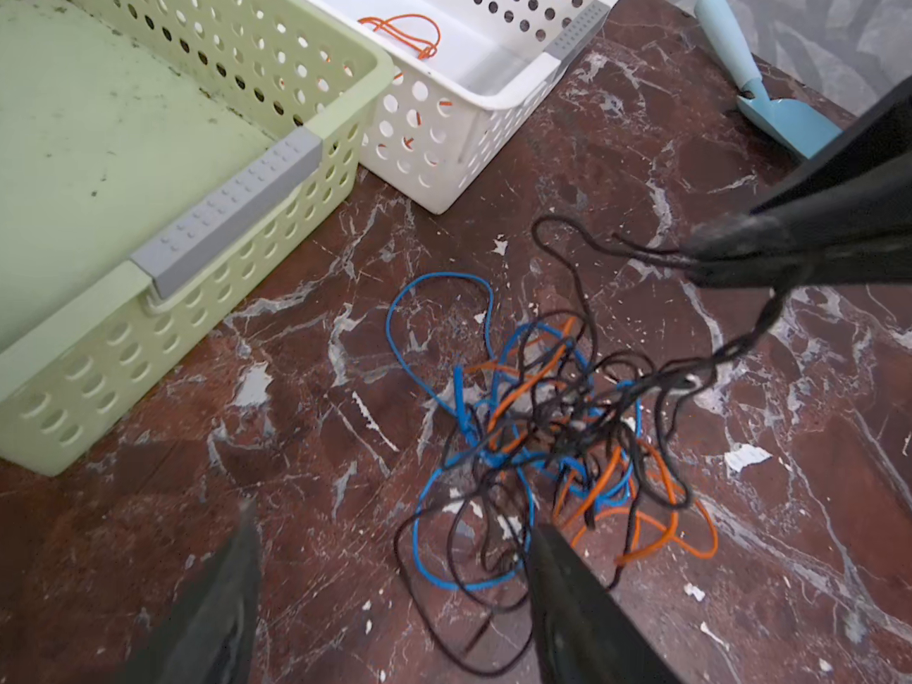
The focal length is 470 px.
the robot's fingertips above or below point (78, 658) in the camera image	above
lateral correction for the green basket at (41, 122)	left
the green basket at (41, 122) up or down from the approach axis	up
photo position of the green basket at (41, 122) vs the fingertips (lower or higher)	higher
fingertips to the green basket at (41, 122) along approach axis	21.2cm
